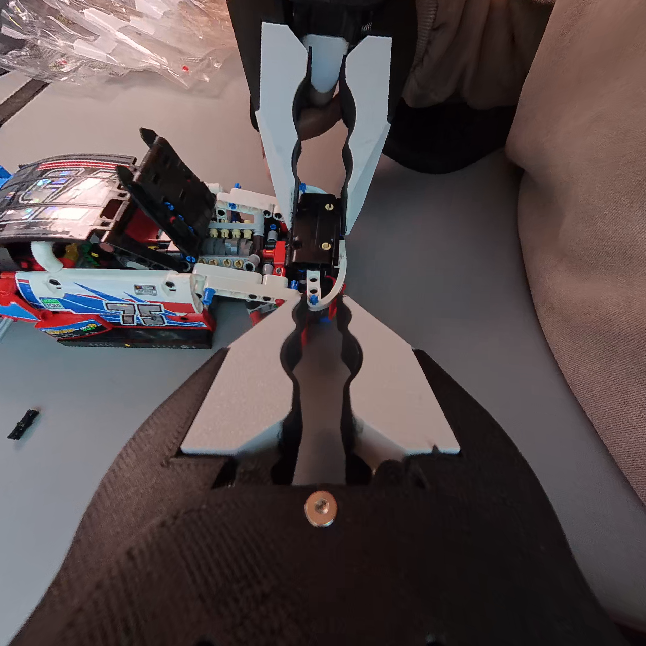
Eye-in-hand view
The spot at pixel column 630, row 73 has a depth from the camera of 14.0 cm.
The spot at pixel column 416, row 36 has a depth from the camera of 14.8 cm.
The spot at pixel column 199, row 124 has a depth from the camera of 32.0 cm.
The spot at pixel column 61, row 300 has a depth from the camera of 15.4 cm.
The spot at pixel column 123, row 136 has a depth from the camera of 30.6 cm.
The spot at pixel column 224, row 391 has a depth from the camera of 7.9 cm.
